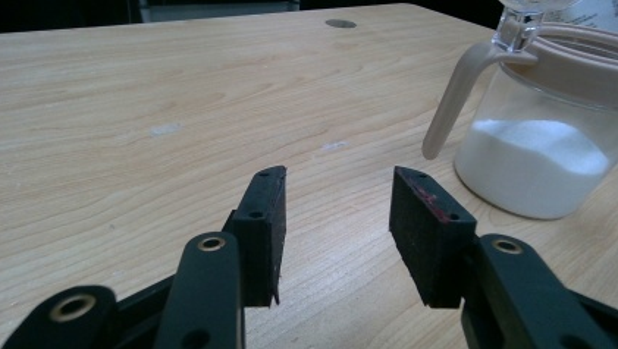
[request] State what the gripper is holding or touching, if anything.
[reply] The gripper is open and isn't holding anything.
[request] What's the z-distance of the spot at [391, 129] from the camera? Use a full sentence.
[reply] The depth of the spot at [391, 129] is 262 millimeters.
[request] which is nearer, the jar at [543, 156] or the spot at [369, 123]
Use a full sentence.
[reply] Of the jar at [543, 156] and the spot at [369, 123], the camera is closer to the jar at [543, 156].
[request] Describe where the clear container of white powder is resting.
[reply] The clear container is on the wooden table, to the right of the gripper.
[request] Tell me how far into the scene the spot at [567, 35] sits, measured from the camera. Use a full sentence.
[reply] In camera coordinates, the spot at [567, 35] has a depth of 188 millimeters.
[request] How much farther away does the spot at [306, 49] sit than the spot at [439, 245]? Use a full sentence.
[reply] Along the optical axis, the spot at [306, 49] is offset behind the spot at [439, 245] by 324 millimeters.
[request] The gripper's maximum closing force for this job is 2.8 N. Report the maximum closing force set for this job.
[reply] The maximum closing force is 2.8 N.
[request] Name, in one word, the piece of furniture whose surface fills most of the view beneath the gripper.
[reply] Table
